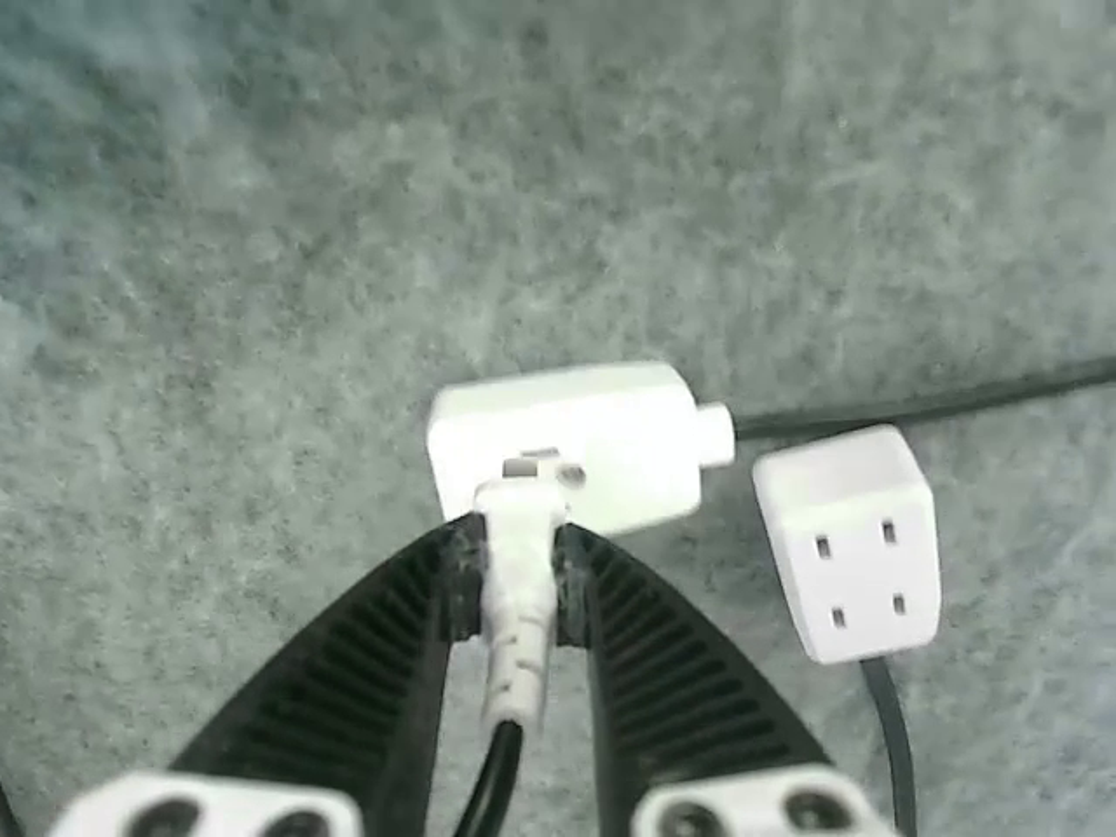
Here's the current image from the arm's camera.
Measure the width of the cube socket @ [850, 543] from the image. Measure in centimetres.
I'd put it at 3.0 centimetres.

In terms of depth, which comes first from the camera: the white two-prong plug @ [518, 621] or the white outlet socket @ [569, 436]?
The white two-prong plug, it seems.

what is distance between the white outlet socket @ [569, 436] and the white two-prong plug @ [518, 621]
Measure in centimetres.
approx 3.9 centimetres

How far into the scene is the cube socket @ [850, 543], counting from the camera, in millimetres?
148 millimetres, roughly.

